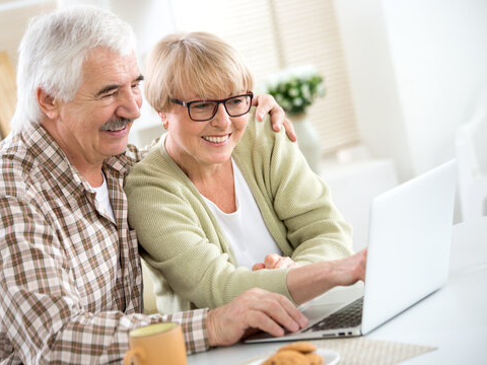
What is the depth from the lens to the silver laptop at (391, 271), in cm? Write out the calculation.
Edges: (456, 160), (290, 341)
Real span across the line of sight ≈ 32.0 cm
Span in the image = sqrt((456 - 290)^2 + (341 - 160)^2) = 246 px
Focal length ≈ 1190 px
Distance from the camera = focal length * real span / span in the image = 1190 * 32.0 / 246 = 154.8 cm
